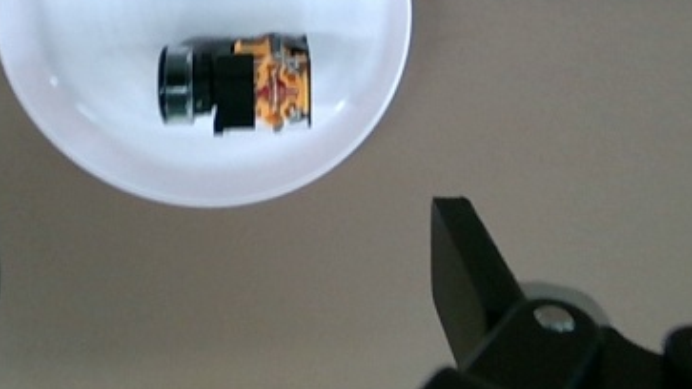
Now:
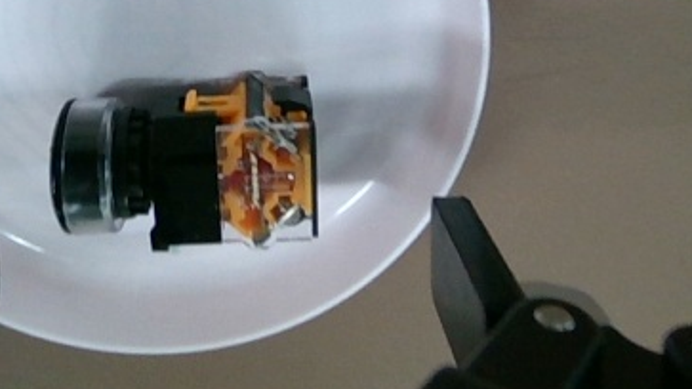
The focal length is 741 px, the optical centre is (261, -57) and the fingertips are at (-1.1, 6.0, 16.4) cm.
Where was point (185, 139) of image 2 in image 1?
[235, 67]
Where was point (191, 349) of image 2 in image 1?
[232, 204]
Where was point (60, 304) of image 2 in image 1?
[153, 174]
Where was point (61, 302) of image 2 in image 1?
[155, 173]
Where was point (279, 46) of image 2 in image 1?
[289, 15]
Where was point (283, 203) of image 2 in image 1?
[291, 106]
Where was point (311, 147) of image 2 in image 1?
[308, 74]
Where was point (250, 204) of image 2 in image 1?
[272, 107]
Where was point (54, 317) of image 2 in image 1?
[150, 182]
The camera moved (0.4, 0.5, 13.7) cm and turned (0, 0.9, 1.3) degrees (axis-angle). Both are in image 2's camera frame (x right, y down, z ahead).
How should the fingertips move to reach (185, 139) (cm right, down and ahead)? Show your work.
Match in image 1: (235, 67)
Lens distortion: small
With the camera's turn undone = (235, 67) rotated by (0, -0.9, -1.3) degrees = (226, 68)
Shift in y = 68 - 139 = -71 px
Pixels from centre = 68 - (-57) = 125 px
Depth = (focal length * move down - pixels from centre * move ahead) / shift = (741 * 0.5 - 125 * 13.7) / (-71) = (370.5 - 1712.5) / (-71) = -1342 / (-71) = 18.9 cm
Right of the camera = (x - centre x) * depth / focal length = (185 - 261) * 18.9 / 741 = -1.9 cm
Down from the camera = (y - centre y) * depth / focal length = (139 - (-57)) * 18.9 / 741 = 5.0 cm
From the fingertips = (right, down, depth) - fingertips = (-1.9, 5.0, 18.9) - (-1.1, 6.0, 16.4) = (-0.8, -1.0, 2.5) cm
If I closed now, would that point be between the fingertips? no
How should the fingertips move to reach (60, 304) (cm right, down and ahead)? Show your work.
Match in image 1: (153, 174)
Lens distortion: small
With the camera's turn undone = (153, 174) rotated by (0, -0.9, -1.3) degrees = (146, 177)
Shift in y = 177 - 304 = -127 px
Pixels from centre = 177 - (-57) = 234 px
Depth = (focal length * move down - pixels from centre * move ahead) / shift = (741 * 0.5 - 234 * 13.7) / (-127) = (370.5 - 3205.8) / (-127) = -2835.3 / (-127) = 22.3 cm
Right of the camera ~ -6.2 cm
Down from the camera ~ 11.0 cm
From the fingertips = (right, down, depth) - fingertips = (-6.2, 11.0, 22.3) - (-1.1, 6.0, 16.4) = (-5.1, 5.0, 5.9) cm
If I closed now, would that point be between the fingertips? no
